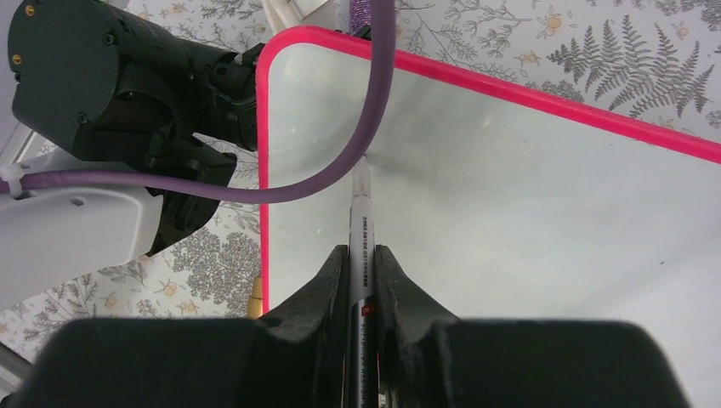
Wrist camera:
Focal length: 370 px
What distance separates the spot at pixel (x=193, y=128) from the camera?
Answer: 219 mm
Find the distance between the spot at pixel (x=428, y=229) and the camera.
Answer: 198 mm
What's the distance to the spot at pixel (x=184, y=208) from the camera position?
Answer: 239 mm
Which is at less depth: the spot at pixel (x=683, y=305) or the spot at pixel (x=190, y=300)?
Answer: the spot at pixel (x=683, y=305)
How far does the camera sit from the spot at pixel (x=139, y=303)?
Answer: 392 mm
Quick one: depth of the spot at pixel (x=297, y=86)?
Answer: 159 mm
